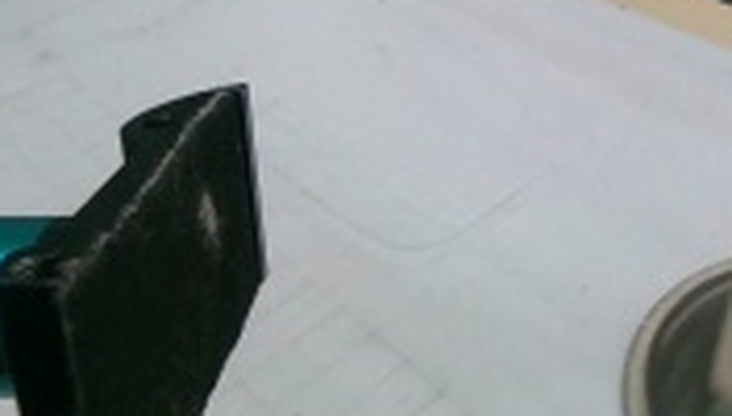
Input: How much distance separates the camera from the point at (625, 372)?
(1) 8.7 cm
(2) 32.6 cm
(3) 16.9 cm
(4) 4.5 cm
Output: (2)
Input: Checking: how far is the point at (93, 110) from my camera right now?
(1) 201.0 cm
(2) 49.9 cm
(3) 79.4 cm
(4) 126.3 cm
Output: (2)
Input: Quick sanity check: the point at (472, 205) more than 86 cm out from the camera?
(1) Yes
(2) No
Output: (2)
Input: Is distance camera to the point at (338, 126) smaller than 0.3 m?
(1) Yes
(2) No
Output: (2)
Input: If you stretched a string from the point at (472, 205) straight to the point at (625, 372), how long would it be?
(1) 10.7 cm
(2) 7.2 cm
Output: (1)
